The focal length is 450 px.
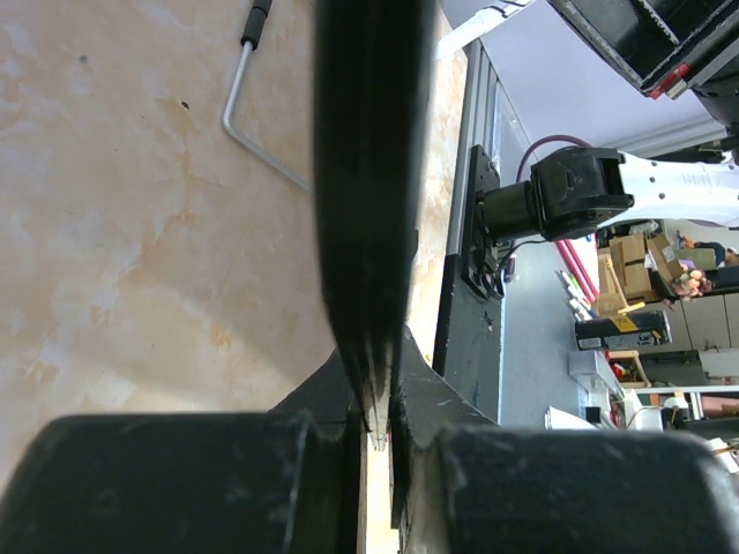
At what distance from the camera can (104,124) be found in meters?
0.20

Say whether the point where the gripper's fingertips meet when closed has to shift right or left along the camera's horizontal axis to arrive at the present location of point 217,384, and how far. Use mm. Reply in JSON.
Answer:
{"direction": "left", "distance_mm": 78}

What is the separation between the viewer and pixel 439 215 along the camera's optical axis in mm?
463

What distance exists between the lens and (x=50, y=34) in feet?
0.60

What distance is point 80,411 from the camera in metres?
0.17

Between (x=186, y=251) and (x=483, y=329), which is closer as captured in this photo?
(x=186, y=251)

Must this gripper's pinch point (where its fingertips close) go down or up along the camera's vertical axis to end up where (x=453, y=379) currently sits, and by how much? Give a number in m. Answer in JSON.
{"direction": "down", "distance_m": 0.074}

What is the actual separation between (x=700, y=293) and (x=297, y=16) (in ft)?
14.00

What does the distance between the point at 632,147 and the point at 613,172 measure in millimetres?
414

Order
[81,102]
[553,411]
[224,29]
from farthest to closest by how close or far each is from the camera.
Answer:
1. [553,411]
2. [224,29]
3. [81,102]

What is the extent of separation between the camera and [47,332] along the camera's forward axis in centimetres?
16.5

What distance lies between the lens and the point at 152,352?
19.6 centimetres

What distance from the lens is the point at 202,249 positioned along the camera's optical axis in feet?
0.74

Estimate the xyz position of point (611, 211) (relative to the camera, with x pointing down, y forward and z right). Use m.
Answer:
(-0.065, 0.442, 0.233)

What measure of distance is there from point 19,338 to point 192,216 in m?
0.09

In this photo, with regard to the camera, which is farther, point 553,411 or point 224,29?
point 553,411

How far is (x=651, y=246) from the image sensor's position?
12.295ft

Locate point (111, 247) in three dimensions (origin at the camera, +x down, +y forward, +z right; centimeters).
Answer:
(-1.3, 18.9, -11.1)

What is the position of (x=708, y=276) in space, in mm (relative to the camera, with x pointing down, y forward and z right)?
(-11, 3625, 2707)

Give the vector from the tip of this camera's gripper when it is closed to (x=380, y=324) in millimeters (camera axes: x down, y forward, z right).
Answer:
(-12, -84, 0)

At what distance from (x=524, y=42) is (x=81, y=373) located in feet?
2.35

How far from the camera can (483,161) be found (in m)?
0.56

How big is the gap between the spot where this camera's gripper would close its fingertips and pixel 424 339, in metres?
0.25

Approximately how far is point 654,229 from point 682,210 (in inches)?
152.38

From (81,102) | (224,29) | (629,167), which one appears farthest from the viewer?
(629,167)

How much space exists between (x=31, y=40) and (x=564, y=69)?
0.71 m
